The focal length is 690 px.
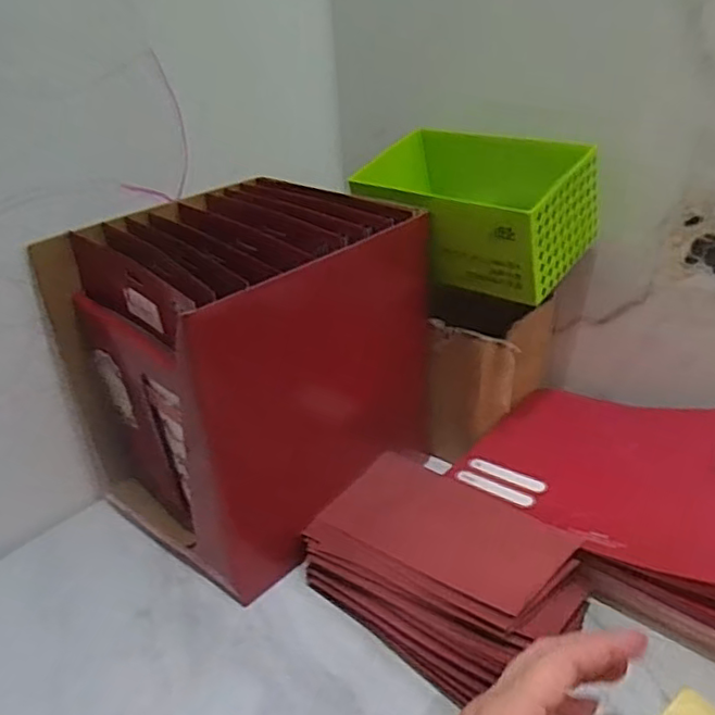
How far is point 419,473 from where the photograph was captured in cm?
54.6

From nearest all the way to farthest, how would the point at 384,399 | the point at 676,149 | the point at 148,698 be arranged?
the point at 148,698, the point at 676,149, the point at 384,399

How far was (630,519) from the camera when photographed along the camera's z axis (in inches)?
18.92

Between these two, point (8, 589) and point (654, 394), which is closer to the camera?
point (8, 589)

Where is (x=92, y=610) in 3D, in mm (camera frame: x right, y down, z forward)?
(-195, 187, 512)

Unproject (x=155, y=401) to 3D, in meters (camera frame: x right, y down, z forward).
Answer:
(-0.145, 0.032, 0.496)

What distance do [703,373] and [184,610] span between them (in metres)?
0.456

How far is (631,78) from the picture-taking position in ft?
1.715

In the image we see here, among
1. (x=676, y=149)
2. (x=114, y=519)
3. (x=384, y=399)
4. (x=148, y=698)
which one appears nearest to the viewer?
(x=148, y=698)

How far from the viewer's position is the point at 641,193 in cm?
54.8

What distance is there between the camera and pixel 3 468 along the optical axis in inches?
22.24

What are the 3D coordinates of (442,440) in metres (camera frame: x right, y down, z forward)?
(0.078, 0.076, 0.631)

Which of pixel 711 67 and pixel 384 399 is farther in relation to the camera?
pixel 384 399

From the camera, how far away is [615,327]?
60.8 cm

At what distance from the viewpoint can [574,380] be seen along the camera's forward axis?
2.141 feet

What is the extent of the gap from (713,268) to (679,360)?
8.6 cm

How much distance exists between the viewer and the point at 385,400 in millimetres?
682

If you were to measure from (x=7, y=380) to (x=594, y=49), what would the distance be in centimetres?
52.0

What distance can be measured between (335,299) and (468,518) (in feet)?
0.710

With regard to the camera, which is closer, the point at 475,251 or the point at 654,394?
the point at 475,251

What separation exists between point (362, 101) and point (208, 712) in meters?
0.559

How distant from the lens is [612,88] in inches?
21.01

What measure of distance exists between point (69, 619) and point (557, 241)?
1.502ft
